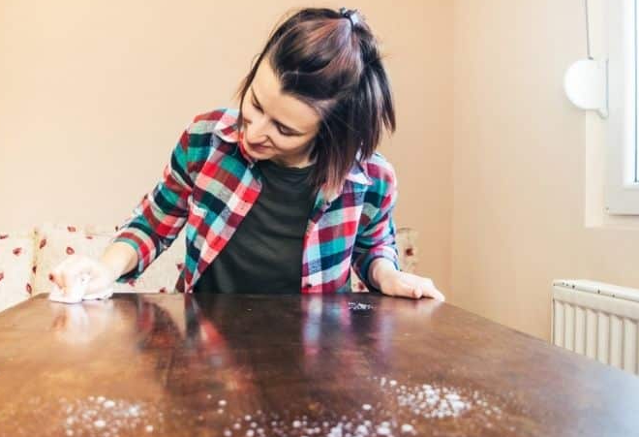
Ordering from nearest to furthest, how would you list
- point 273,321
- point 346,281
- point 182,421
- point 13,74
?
point 182,421
point 273,321
point 346,281
point 13,74

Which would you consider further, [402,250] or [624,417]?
[402,250]

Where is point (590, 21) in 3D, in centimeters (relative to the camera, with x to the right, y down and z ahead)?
(67, -49, 139)

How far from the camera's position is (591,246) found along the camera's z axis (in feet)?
4.47

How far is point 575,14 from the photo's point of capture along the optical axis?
1.44 metres

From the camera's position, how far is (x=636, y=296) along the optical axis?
111 cm

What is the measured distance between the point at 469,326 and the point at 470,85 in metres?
1.52

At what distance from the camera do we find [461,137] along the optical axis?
2.10 metres

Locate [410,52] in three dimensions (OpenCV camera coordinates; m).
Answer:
(0.35, -0.64, 2.17)

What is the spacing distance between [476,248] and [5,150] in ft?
5.39

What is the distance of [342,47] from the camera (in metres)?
0.87

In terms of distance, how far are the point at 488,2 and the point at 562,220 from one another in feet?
2.84

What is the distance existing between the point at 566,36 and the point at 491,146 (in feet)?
1.51

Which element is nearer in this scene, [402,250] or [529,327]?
[529,327]

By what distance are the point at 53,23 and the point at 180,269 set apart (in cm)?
95

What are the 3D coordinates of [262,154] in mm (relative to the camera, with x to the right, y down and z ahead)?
(-95, -107, 944)

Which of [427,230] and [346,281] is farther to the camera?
[427,230]

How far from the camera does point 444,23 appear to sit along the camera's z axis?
2.19 metres

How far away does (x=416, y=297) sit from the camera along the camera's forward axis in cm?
94

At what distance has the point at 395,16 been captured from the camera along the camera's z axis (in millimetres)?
2157

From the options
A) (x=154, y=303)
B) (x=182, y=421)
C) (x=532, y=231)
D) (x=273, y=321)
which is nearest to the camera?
(x=182, y=421)

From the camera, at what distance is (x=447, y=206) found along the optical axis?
2181 millimetres

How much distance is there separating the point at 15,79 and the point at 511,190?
1.67 meters
